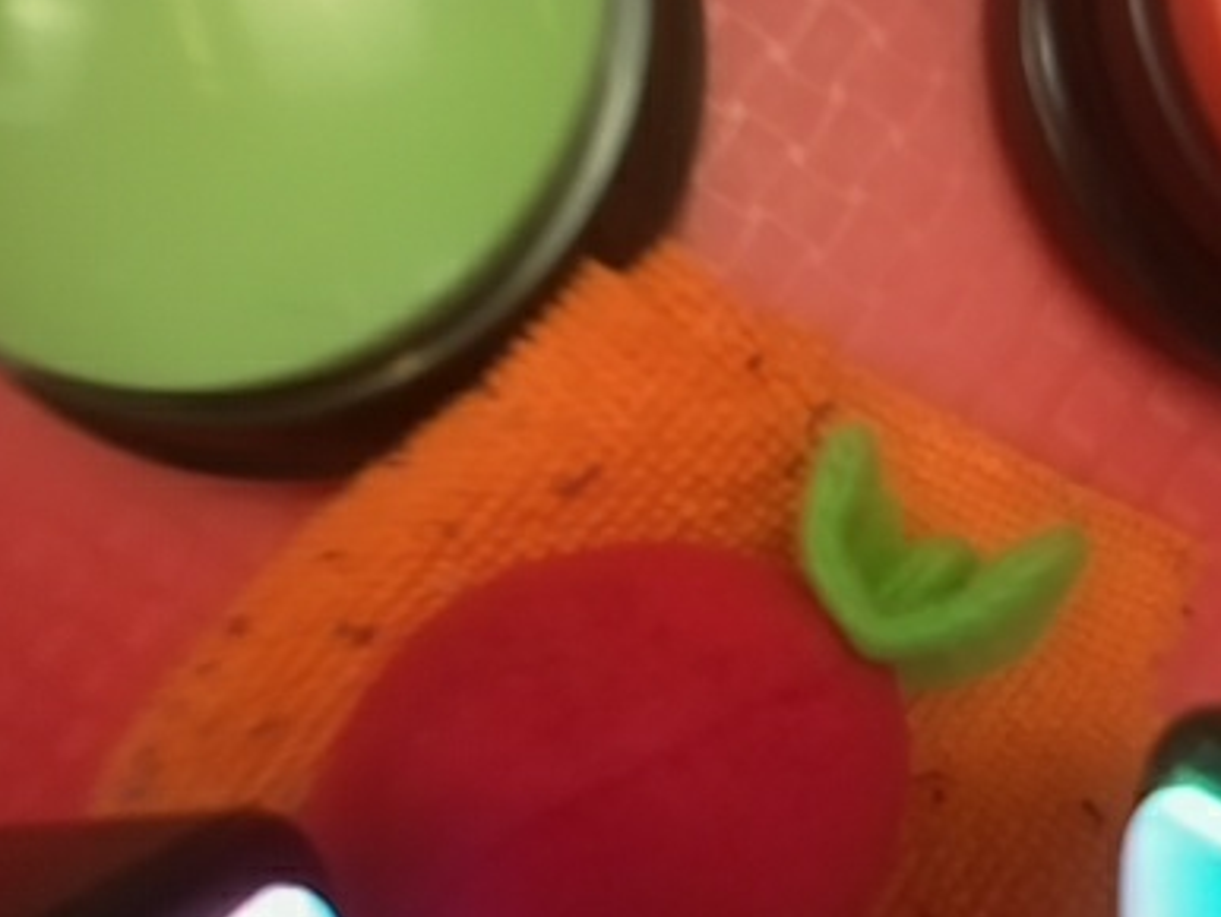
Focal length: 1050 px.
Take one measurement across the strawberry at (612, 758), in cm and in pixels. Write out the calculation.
True size ≈ 4.1 cm
Opposite edges: (412, 635), (865, 914)
Size in pixels = √((865 − 412)² + (914 − 635)²) = 532 px
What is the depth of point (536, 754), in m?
0.072
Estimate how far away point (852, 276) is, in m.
0.119
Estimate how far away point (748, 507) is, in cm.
10.1
